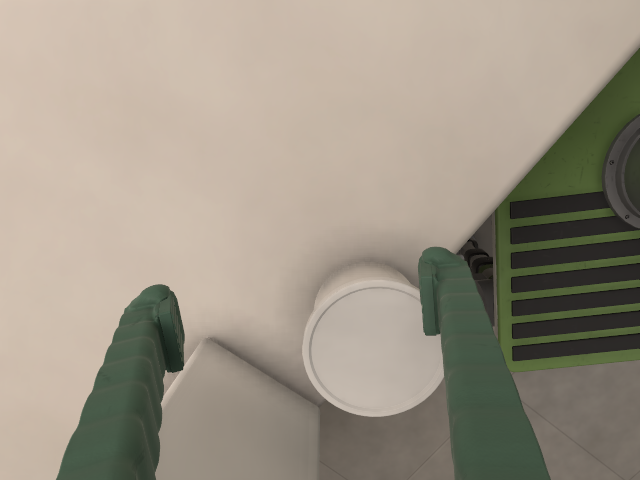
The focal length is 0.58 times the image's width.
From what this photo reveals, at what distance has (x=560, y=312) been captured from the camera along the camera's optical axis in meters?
0.647

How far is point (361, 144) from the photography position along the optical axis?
0.337 meters

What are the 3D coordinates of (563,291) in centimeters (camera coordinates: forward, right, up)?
(63.9, 40.8, -8.6)

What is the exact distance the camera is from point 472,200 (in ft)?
1.135

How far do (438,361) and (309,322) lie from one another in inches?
4.12

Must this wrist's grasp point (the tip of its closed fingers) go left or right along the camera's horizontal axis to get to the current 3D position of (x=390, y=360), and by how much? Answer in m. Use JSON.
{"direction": "right", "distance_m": 0.066}

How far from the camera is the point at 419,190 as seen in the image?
0.345 meters

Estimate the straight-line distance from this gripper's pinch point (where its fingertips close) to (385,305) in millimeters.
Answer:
83

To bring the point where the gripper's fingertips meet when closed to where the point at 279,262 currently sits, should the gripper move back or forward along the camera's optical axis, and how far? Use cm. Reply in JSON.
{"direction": "forward", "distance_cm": 12.9}

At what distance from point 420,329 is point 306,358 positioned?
9.0 centimetres

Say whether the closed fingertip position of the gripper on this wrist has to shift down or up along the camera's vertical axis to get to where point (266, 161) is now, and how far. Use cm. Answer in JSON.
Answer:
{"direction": "up", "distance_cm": 10.5}

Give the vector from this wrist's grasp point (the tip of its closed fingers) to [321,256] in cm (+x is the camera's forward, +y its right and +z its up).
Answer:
(12.8, 1.3, 1.9)

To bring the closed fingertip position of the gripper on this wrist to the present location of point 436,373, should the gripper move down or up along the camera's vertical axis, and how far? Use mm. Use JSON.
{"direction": "down", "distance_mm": 69}

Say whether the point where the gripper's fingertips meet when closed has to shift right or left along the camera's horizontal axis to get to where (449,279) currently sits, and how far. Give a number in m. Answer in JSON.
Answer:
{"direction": "right", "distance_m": 0.075}

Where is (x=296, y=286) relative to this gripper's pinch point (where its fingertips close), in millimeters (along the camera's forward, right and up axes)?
(134, -11, -10)

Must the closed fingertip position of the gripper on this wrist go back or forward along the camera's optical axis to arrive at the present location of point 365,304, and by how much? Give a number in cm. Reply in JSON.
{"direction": "forward", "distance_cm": 5.4}

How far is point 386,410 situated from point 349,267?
122 mm

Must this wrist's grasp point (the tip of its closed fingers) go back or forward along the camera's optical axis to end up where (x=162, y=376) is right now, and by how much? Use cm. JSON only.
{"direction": "back", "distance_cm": 5.5}

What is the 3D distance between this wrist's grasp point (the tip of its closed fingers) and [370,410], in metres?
0.134

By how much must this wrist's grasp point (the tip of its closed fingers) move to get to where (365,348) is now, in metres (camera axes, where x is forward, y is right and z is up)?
(0.062, 0.046, -0.049)
